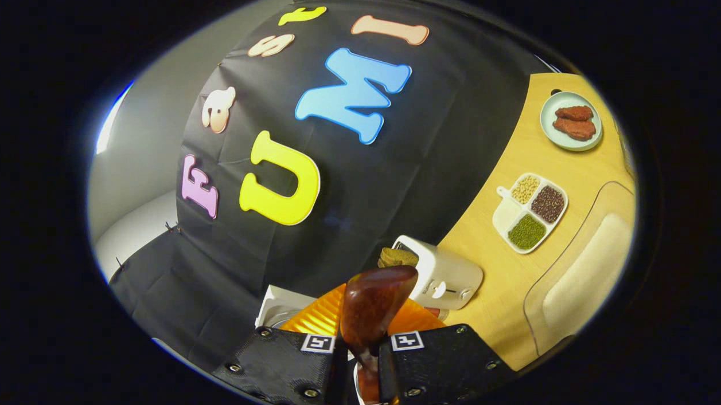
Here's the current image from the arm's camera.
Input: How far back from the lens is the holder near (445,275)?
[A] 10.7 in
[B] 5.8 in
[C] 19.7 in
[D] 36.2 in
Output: A
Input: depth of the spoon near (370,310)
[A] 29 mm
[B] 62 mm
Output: B
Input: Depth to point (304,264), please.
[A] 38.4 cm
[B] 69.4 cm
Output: B
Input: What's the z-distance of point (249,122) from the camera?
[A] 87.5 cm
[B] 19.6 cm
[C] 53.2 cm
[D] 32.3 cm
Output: C
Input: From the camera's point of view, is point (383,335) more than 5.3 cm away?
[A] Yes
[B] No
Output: A
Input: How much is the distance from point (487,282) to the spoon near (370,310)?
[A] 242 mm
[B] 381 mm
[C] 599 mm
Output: B
